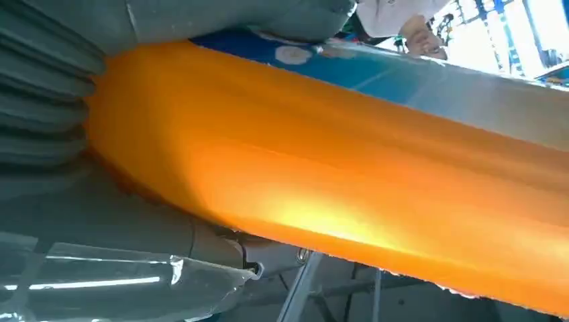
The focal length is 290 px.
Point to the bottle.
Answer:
(336, 181)

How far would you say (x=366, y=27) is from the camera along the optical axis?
1.422 metres
